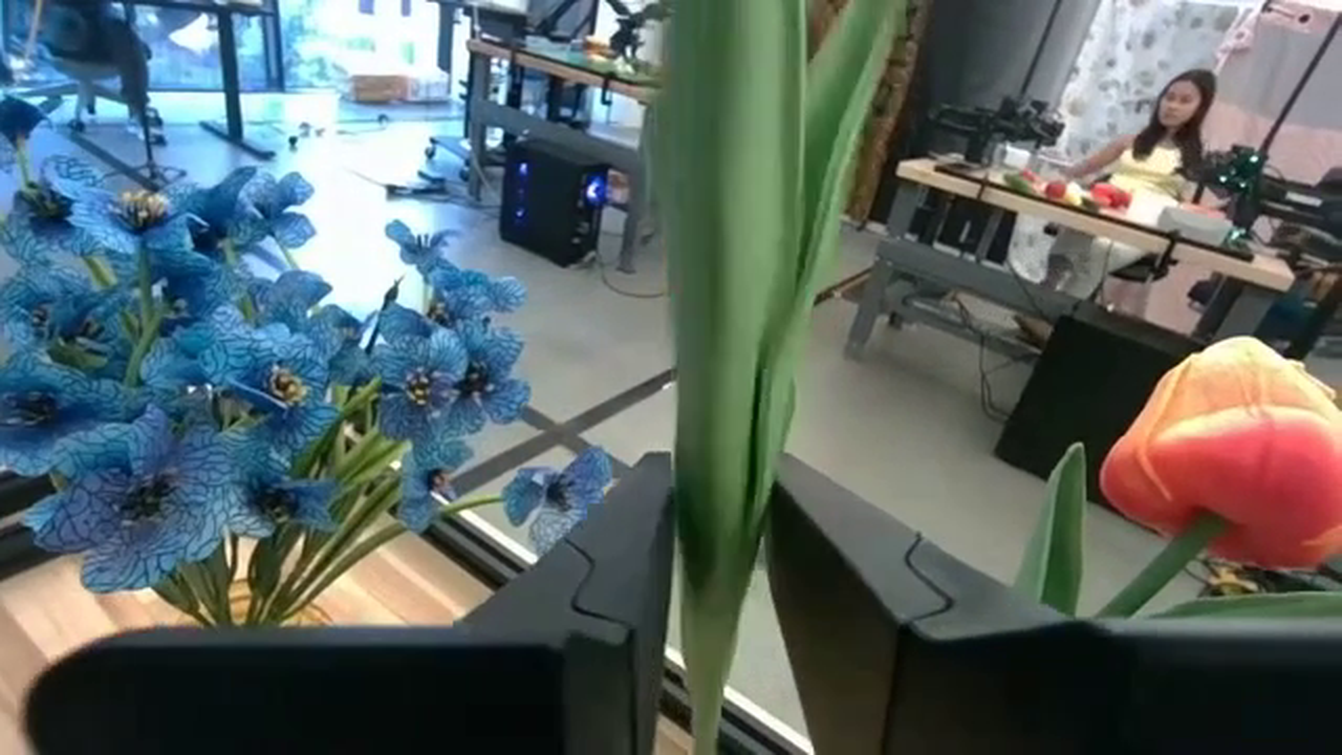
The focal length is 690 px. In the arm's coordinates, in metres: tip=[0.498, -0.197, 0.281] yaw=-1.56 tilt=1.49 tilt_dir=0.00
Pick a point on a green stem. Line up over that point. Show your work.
Green stem: pixel (1204, 531)
Where the gripper would land: (733, 487)
Offset right in the picture ≈ 0.091 m
Offset up in the picture ≈ 0.009 m, after correcting for the viewing angle (in raw pixels, the point is below the landing spot)
Picture right, in the arm's axes = (cos(yaw), sin(yaw)) = (cos(-1.56), sin(-1.56)) = (0.011, -1.000)
Picture up, in the arm's axes = (-sin(yaw), cos(yaw)) = (1.000, 0.011)
Move = offset right × picture right + offset up × picture up = 0.091 × (0.011, -1.000) + 0.009 × (1.000, 0.011) = (0.010, -0.091) m
Target = tip + move = (0.498, -0.197) + (0.010, -0.091) = (0.508, -0.288) m
Length of the move = √(0.010² + (-0.091)²) = 0.092 m
Already lined up (within 0.02 m)? 0.092 ≥ 0.02, so no
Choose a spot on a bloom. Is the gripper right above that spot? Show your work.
Bloom: pixel (426, 483)
Where the gripper would land: (733, 487)
Offset right in the picture ≈ -0.081 m
Offset up in the picture ≈ 0.107 m
Picture right, in the arm's axes = (cos(yaw), sin(yaw)) = (cos(-1.56), sin(-1.56)) = (0.011, -1.000)
Picture up, in the arm's axes = (-sin(yaw), cos(yaw)) = (1.000, 0.011)
Move = offset right × picture right + offset up × picture up = -0.081 × (0.011, -1.000) + 0.107 × (1.000, 0.011) = (0.106, 0.082) m
Target = tip + move = (0.498, -0.197) + (0.106, 0.082) = (0.604, -0.115) m
Length of the move = √(0.106² + 0.082²) = 0.134 m
Lined up (within 0.02 m)? 0.134 ≥ 0.02, so no
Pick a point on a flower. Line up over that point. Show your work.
Flower: pixel (1227, 451)
Where the gripper would land: (733, 487)
Offset right in the picture ≈ 0.086 m
Offset up in the picture ≈ 0.009 m
Picture right, in the arm's axes = (cos(yaw), sin(yaw)) = (cos(-1.56), sin(-1.56)) = (0.011, -1.000)
Picture up, in the arm's axes = (-sin(yaw), cos(yaw)) = (1.000, 0.011)
Move = offset right × picture right + offset up × picture up = 0.086 × (0.011, -1.000) + 0.009 × (1.000, 0.011) = (0.010, -0.086) m
Target = tip + move = (0.498, -0.197) + (0.010, -0.086) = (0.508, -0.283) m
Length of the move = √(0.010² + (-0.086)²) = 0.087 m
Already lined up (within 0.02 m)? 0.087 ≥ 0.02, so no
